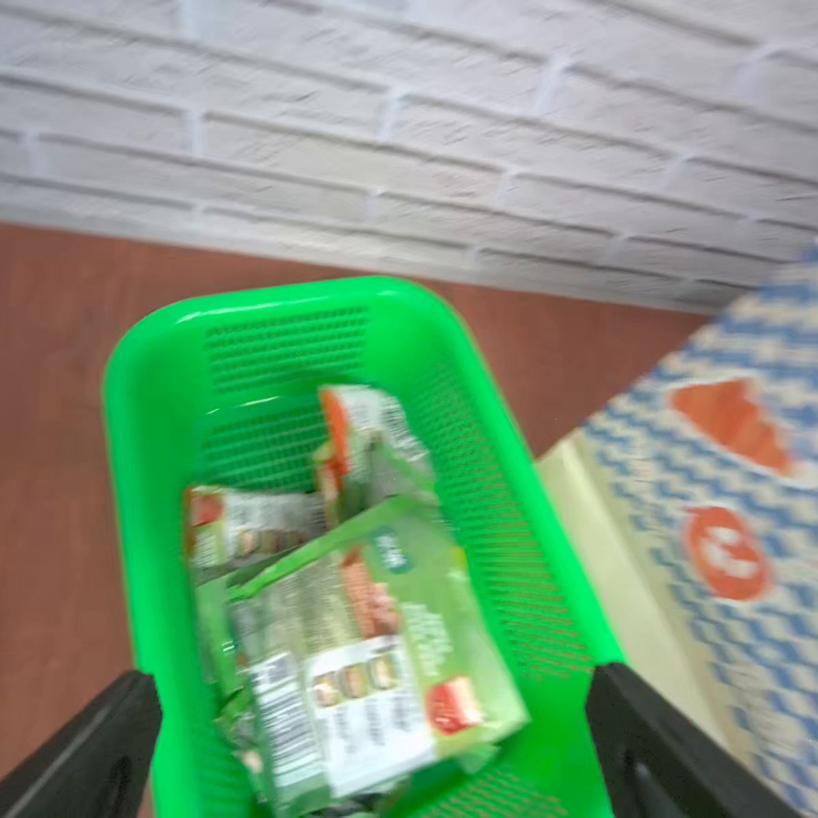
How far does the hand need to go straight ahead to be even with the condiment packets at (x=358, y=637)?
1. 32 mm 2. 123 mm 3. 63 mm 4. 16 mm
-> 2. 123 mm
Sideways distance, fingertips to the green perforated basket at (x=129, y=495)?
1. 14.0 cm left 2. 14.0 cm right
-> 1. 14.0 cm left
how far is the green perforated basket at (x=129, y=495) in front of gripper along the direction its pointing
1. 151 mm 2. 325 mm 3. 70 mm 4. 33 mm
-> 1. 151 mm
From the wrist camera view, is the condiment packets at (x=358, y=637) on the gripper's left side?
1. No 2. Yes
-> 2. Yes
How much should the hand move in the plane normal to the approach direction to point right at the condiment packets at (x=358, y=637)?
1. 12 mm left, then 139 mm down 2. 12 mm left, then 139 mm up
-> 1. 12 mm left, then 139 mm down
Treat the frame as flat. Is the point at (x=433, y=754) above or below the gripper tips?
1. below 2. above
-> 1. below
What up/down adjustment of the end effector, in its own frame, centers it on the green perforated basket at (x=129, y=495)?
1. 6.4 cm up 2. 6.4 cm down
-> 2. 6.4 cm down
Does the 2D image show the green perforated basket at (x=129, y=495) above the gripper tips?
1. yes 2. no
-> 1. yes
